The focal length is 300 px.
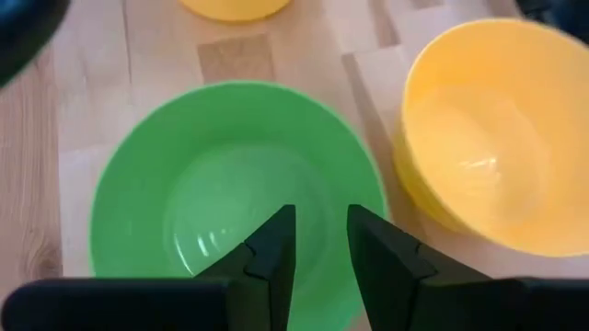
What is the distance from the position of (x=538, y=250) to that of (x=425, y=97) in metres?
0.101

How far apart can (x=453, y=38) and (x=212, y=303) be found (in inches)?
6.66

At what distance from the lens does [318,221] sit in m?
0.162

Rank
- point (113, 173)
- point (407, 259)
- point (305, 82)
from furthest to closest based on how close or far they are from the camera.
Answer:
point (305, 82), point (113, 173), point (407, 259)

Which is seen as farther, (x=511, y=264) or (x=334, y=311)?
(x=511, y=264)

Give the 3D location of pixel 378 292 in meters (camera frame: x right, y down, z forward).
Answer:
(0.021, 0.032, 0.078)

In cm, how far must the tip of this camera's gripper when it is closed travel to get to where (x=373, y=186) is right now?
3.7

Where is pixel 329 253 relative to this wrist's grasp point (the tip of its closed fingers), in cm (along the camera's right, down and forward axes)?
(0.7, 2.5, 4.7)

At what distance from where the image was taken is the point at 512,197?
0.551 feet

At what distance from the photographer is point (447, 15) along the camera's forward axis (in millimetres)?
211

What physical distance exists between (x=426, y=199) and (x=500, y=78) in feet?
0.311

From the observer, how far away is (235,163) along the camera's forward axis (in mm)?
167

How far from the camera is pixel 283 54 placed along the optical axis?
7.62 inches

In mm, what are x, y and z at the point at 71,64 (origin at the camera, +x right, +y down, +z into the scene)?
(-140, -64, 183)

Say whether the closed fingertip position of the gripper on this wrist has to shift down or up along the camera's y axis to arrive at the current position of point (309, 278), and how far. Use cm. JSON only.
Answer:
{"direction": "down", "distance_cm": 3.8}

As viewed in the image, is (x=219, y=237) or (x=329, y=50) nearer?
(x=219, y=237)

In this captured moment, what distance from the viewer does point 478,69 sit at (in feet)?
0.573

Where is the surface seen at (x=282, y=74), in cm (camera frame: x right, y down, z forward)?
(-0.9, -6.0, 18.9)

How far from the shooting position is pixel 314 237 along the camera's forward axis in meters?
0.160

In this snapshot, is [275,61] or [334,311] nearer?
[334,311]

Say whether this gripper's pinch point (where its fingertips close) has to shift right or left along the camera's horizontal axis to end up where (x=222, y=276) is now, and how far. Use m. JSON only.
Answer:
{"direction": "left", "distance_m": 0.024}

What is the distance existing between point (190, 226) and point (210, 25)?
131 mm

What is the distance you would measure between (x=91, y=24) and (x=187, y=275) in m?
0.172

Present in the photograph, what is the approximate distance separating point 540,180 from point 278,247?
171 mm

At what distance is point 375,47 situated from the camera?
0.654 ft

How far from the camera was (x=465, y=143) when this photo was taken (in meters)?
0.181

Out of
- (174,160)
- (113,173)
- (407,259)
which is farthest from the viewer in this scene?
(174,160)
